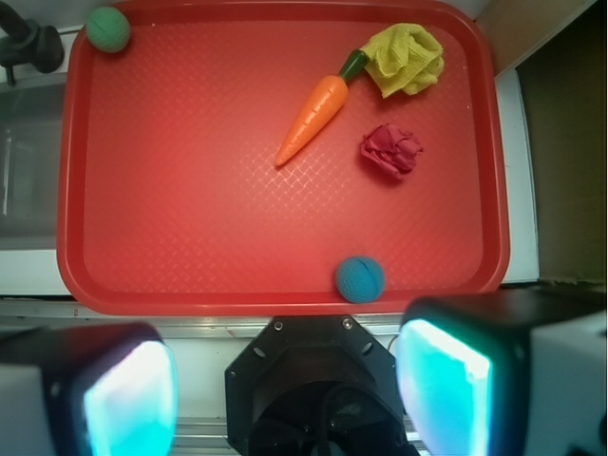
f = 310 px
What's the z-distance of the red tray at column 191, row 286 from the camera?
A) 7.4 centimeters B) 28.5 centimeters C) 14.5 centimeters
B
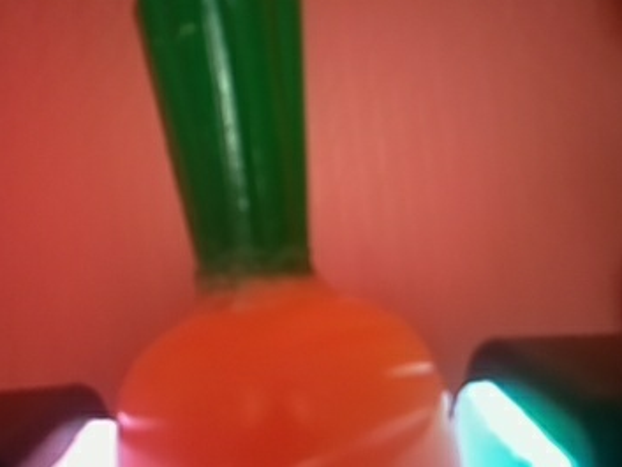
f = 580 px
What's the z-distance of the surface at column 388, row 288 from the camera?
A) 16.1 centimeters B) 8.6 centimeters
A
